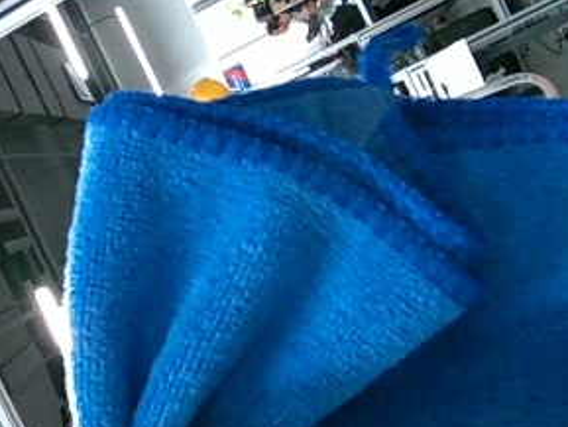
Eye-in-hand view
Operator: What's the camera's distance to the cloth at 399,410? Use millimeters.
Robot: 139 mm.
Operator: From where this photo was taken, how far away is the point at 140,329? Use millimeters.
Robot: 126 mm.
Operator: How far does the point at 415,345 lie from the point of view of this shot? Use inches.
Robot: 5.0 in.
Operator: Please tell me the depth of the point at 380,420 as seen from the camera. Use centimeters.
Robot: 13.8 cm.
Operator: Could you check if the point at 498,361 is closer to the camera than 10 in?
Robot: Yes.
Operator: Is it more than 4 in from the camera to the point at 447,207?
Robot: Yes.
